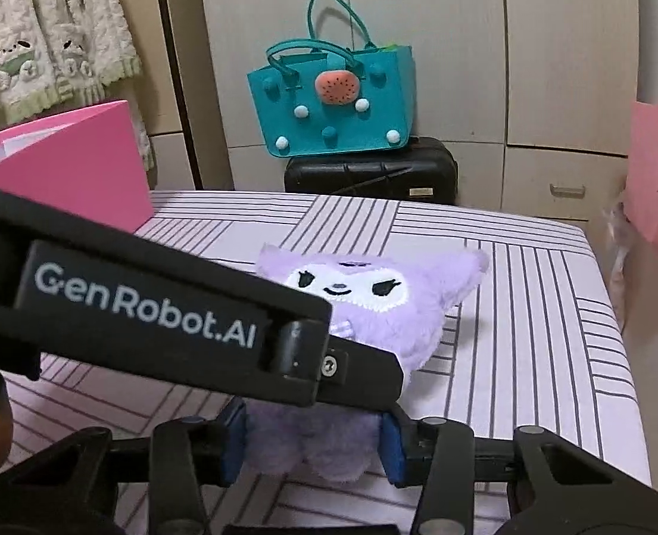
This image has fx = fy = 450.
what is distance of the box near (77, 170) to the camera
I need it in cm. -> Around 27 cm.
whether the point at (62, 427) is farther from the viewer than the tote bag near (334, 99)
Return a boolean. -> false
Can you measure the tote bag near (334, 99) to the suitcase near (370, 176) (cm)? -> 16 cm
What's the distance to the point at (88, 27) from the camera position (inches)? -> I'd estimate 35 in.
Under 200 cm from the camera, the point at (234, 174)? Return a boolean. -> true
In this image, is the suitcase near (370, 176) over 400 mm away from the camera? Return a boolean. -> true
